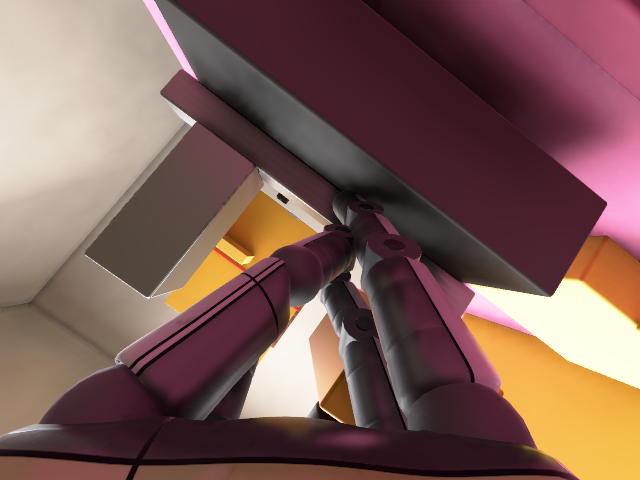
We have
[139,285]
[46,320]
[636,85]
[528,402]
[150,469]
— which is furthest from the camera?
[46,320]

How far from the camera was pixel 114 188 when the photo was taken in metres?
1.879

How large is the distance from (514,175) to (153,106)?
221.0 cm

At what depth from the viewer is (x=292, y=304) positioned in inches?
2.91

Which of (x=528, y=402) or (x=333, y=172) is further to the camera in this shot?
(x=528, y=402)

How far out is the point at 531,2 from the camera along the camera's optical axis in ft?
0.275

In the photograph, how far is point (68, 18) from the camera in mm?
1067

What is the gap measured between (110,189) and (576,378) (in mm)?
2495

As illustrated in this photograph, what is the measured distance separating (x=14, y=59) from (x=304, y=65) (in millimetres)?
1673

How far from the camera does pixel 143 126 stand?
1.746 m

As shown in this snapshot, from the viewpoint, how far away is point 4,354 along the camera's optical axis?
4.789 feet

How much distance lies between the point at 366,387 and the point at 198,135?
0.141 m

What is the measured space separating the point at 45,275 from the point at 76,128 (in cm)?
121.4

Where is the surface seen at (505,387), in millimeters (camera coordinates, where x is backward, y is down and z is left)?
(-384, 228, -286)

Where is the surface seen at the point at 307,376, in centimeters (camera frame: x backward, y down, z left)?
(-206.9, 113.5, 10.4)

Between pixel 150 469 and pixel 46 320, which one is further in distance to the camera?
pixel 46 320

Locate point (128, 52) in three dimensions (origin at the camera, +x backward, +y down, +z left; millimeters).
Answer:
(-1356, -1022, 1044)

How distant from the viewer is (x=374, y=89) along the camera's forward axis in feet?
0.318

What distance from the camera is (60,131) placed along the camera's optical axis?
4.328 ft

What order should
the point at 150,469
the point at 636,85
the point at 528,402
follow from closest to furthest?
1. the point at 150,469
2. the point at 636,85
3. the point at 528,402

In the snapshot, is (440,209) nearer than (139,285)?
Yes

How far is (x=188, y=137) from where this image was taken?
0.434 feet
